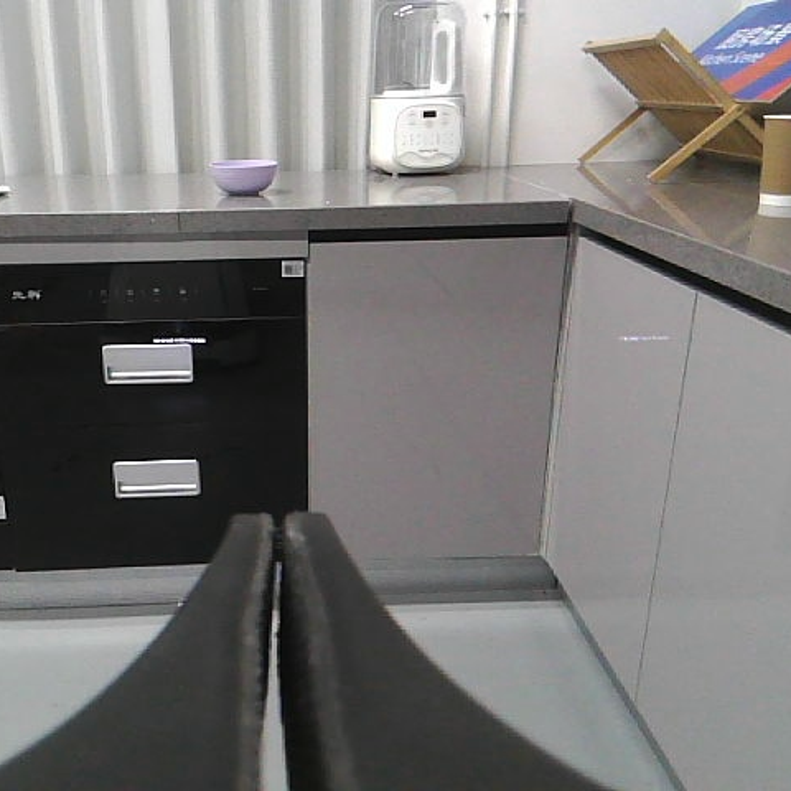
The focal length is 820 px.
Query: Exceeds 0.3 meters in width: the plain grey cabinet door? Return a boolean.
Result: True
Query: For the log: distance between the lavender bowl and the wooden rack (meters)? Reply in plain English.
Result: From the lavender bowl to the wooden rack it is 0.92 meters.
